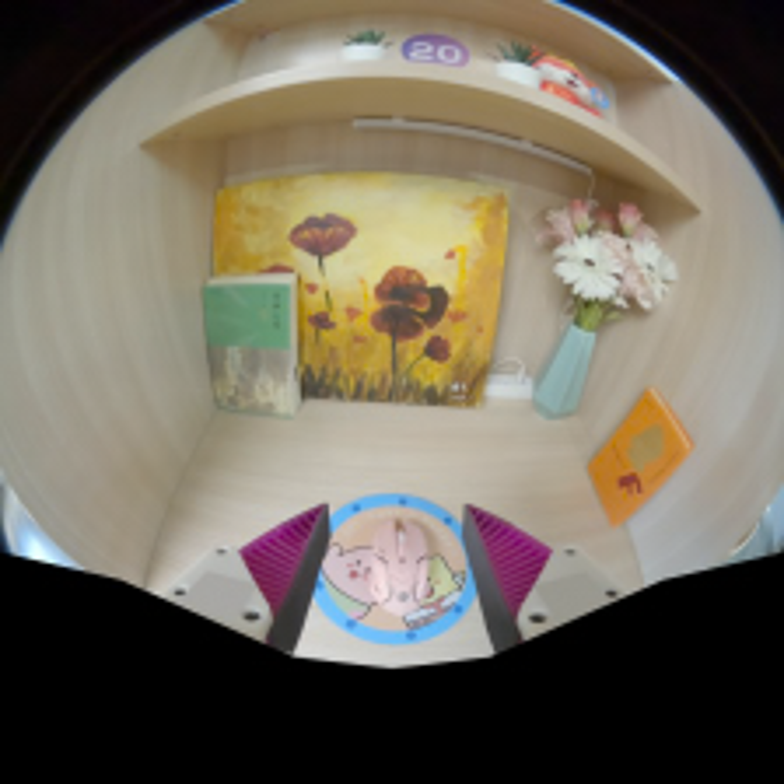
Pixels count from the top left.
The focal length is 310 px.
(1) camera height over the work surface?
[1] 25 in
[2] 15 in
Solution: 2
